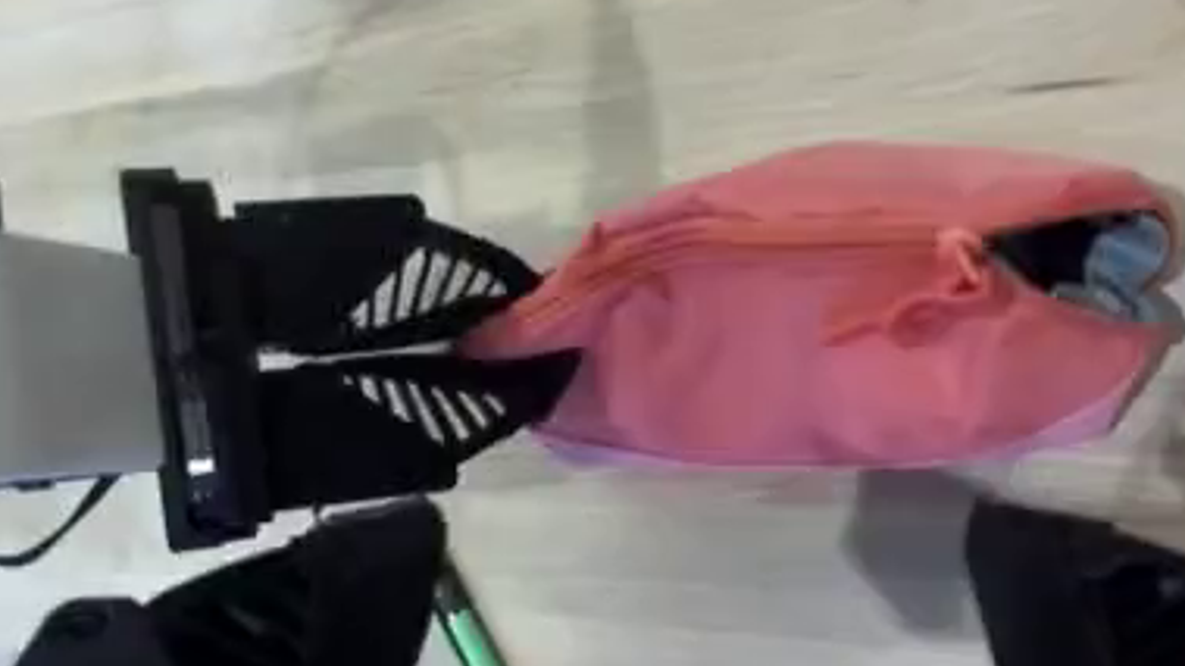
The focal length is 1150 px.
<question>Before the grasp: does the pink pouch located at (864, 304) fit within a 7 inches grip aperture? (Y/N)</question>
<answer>Y</answer>
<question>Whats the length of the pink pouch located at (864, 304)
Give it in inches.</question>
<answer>7.4</answer>
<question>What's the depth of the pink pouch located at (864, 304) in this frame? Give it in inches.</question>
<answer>12.3</answer>
